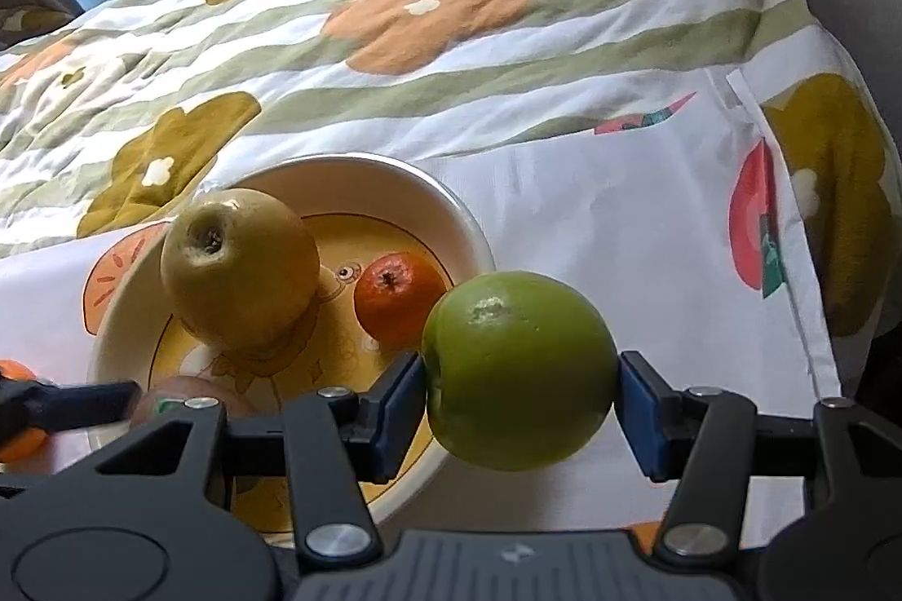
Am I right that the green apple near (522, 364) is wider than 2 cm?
Yep
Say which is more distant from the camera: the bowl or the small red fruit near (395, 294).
The bowl
